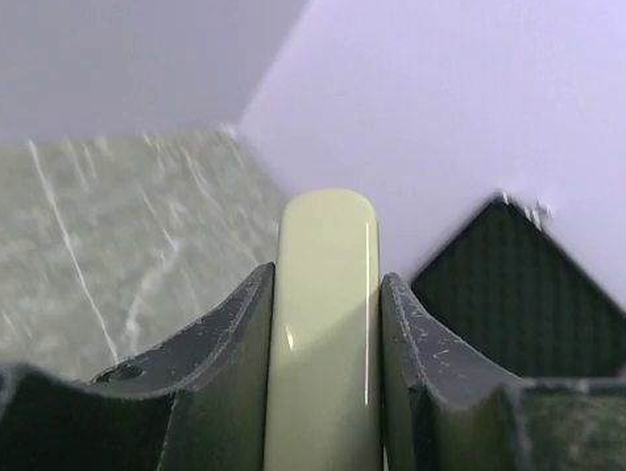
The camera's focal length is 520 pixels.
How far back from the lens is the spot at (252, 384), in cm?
10.7 centimeters
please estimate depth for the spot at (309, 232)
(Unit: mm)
139 millimeters
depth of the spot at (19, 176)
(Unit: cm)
58.9 centimeters
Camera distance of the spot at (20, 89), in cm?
57.5 centimeters
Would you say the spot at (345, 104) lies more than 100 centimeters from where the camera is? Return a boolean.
false
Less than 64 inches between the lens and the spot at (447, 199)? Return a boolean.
true
